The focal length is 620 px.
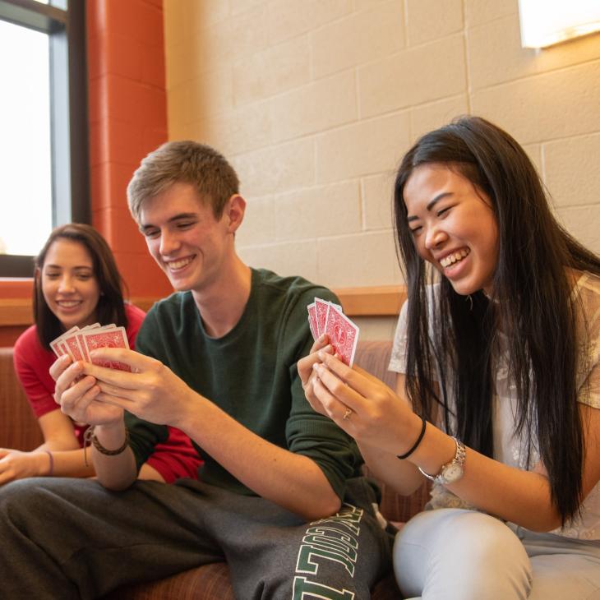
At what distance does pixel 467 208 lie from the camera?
1.20m

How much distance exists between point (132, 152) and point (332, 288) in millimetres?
1284

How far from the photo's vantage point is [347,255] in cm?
251

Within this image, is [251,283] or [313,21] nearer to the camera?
[251,283]

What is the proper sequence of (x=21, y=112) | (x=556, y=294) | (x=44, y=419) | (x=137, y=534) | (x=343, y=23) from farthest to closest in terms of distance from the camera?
(x=21, y=112), (x=343, y=23), (x=44, y=419), (x=137, y=534), (x=556, y=294)

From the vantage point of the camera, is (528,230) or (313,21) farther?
(313,21)

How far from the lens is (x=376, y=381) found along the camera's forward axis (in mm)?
1081

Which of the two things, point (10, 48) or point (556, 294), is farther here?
point (10, 48)

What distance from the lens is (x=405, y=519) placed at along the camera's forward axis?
5.85ft

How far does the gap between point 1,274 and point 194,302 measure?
1467 millimetres

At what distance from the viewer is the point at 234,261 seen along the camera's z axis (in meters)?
1.62

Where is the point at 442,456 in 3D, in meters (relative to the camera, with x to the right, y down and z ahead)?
(0.25, 0.28, 1.09)

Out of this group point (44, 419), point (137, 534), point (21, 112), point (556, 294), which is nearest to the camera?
point (556, 294)

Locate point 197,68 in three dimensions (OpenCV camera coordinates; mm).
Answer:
(-508, -1148, 3088)

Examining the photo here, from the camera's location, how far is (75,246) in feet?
6.81

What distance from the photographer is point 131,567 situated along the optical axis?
4.66ft

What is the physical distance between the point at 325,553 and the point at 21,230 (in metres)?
2.33

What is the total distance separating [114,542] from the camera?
141cm

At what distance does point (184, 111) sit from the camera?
124 inches

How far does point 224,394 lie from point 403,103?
53.6 inches

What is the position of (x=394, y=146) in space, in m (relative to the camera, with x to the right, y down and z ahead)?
(0.36, -0.58, 2.36)

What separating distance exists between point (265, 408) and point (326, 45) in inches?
66.5

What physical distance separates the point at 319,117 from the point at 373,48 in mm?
345
